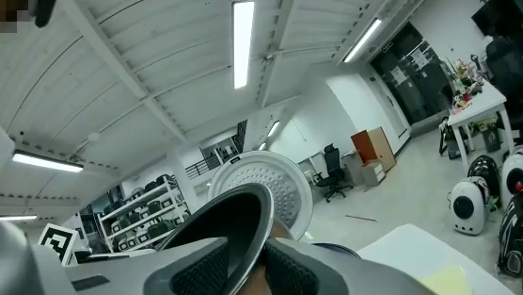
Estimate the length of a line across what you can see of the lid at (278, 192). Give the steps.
Real size ≈ 25.9 cm
Edge pixels: (220, 166), (312, 208)
Apparent size = √((312 − 220)² + (208 − 166)²) = 101 px
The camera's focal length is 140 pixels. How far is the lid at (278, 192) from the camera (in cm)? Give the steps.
Distance = focal length × real size ÷ apparent size = 140 × 25.9 ÷ 101 = 35.9 cm
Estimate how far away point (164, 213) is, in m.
2.52
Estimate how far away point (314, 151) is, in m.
4.01
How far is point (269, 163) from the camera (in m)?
0.36
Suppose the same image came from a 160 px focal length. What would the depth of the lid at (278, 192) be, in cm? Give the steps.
Distance = focal length × real size ÷ apparent size = 160 × 25.9 ÷ 101 = 41.0 cm
